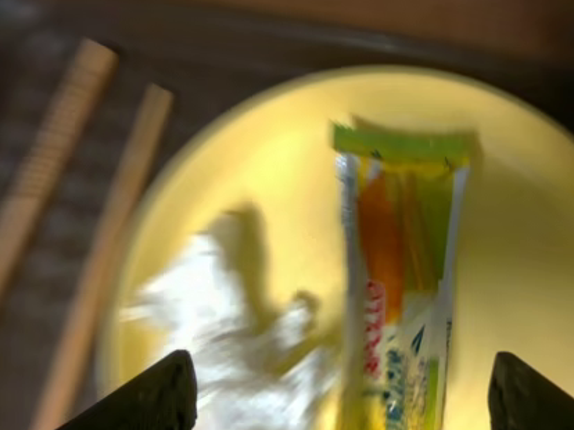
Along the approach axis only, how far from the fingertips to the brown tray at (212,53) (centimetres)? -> 13.4
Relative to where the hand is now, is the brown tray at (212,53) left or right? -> left
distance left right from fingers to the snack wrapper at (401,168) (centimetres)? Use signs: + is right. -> 2.2
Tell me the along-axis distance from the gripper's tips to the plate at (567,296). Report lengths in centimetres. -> 5.6
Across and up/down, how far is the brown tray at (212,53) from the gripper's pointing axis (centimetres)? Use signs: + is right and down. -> (-5.4, -5.9)
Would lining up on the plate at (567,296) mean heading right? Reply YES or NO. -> YES
